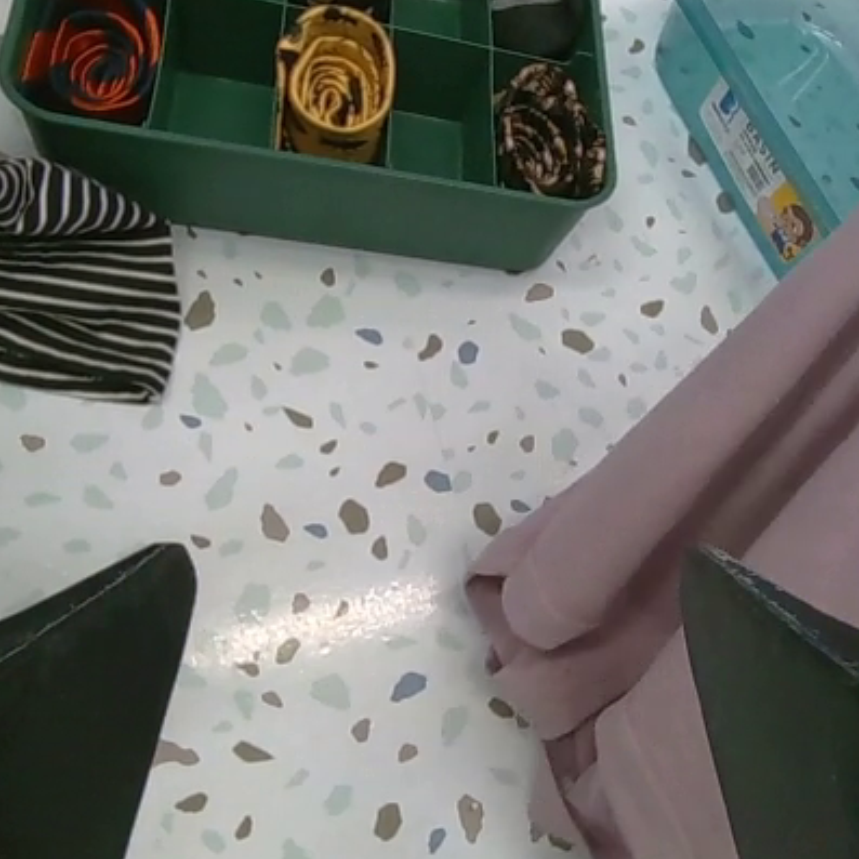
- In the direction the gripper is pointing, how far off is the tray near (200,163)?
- The tray near (200,163) is 288 millimeters ahead.
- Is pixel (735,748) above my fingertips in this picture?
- No.
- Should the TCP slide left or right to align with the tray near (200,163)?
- The answer is left.
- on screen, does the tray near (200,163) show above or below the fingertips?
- The tray near (200,163) appears above the fingertips in the image.
